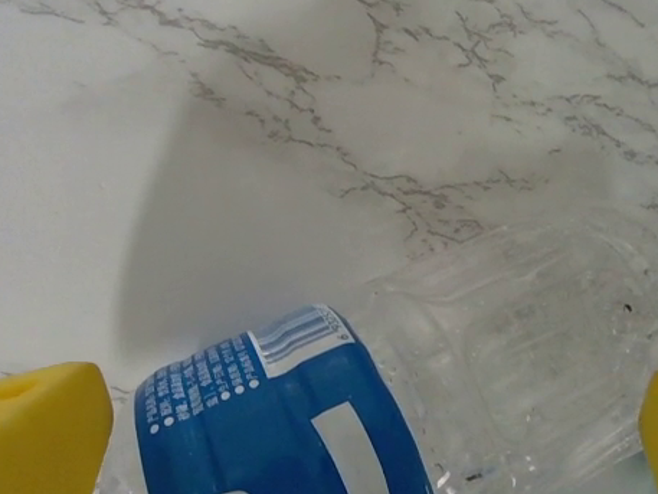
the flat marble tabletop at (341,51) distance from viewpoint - 167 millimeters.
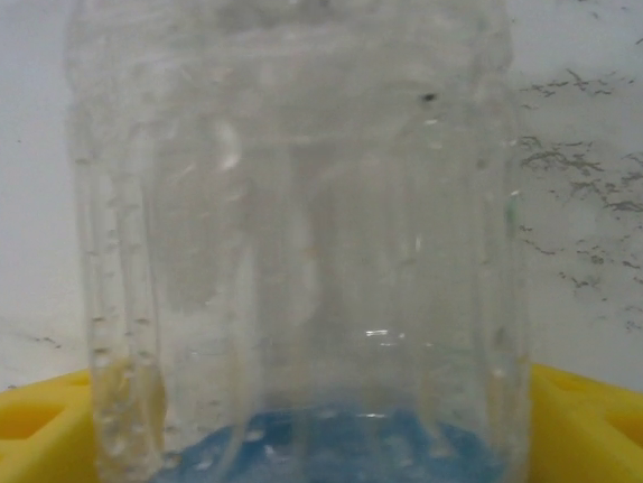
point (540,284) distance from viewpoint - 106 millimeters.
